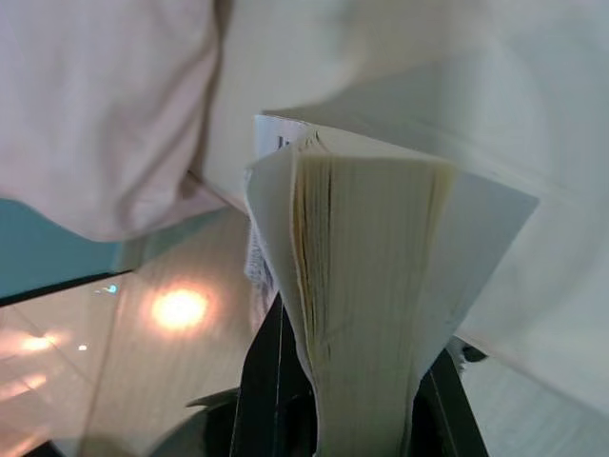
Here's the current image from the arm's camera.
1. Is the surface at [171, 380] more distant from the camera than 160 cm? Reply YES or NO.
NO.
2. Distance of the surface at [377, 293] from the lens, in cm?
Roughly 6.0 cm.
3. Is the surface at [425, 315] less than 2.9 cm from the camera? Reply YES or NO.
NO.
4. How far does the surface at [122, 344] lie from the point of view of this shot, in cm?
Roughly 103.2 cm.
